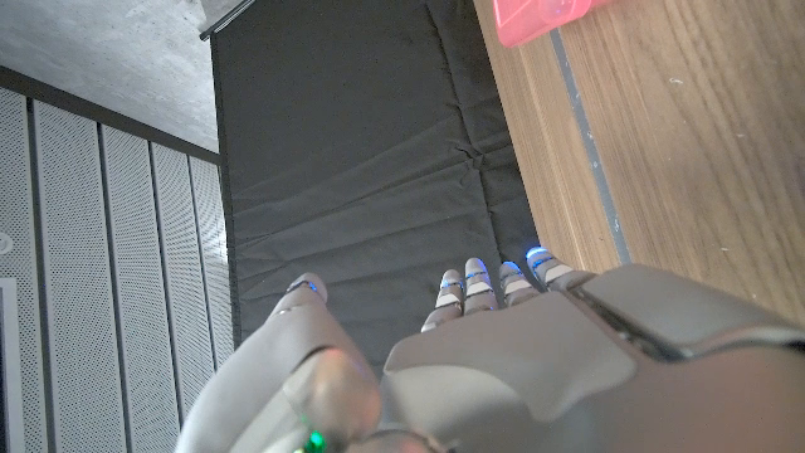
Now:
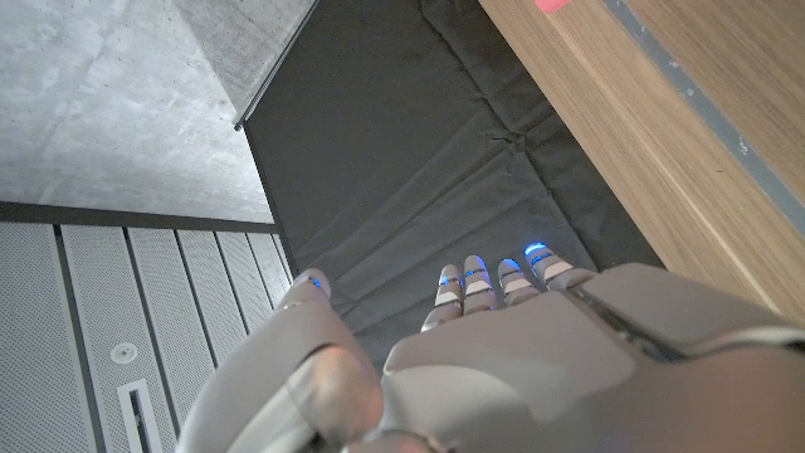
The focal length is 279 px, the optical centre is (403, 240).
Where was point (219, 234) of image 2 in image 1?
[155, 147]
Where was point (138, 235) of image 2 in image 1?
[47, 114]
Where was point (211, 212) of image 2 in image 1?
[151, 118]
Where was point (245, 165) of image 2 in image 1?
[204, 81]
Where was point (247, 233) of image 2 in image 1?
[189, 156]
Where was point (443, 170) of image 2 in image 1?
[403, 161]
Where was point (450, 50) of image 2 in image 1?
[441, 48]
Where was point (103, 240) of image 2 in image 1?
out of view
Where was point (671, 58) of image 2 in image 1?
[589, 129]
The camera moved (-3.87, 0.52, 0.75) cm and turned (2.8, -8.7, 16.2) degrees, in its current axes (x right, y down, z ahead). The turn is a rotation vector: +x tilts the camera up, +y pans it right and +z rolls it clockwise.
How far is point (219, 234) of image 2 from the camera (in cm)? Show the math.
In image 1: (155, 147)
Lens distortion: small, but non-square pixels can throw off triangulation
Depth by eye ≈ 165.3 cm
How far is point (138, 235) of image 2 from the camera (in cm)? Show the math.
In image 1: (47, 114)
Lens distortion: small, but non-square pixels can throw off triangulation
Depth by eye ≈ 130.6 cm
